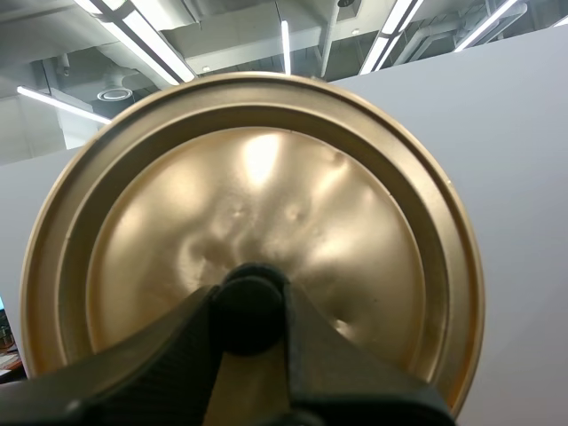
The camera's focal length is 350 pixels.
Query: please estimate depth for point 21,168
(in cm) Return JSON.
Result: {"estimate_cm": 54.2}
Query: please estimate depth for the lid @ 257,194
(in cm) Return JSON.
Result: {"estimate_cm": 15.1}
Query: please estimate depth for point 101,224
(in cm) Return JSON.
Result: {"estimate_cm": 14.9}
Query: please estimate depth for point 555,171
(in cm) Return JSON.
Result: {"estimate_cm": 51.5}
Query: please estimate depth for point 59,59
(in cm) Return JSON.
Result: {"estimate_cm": 378.3}
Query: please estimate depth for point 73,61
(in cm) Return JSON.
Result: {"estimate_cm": 390.1}
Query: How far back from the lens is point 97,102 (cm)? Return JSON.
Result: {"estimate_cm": 444.3}
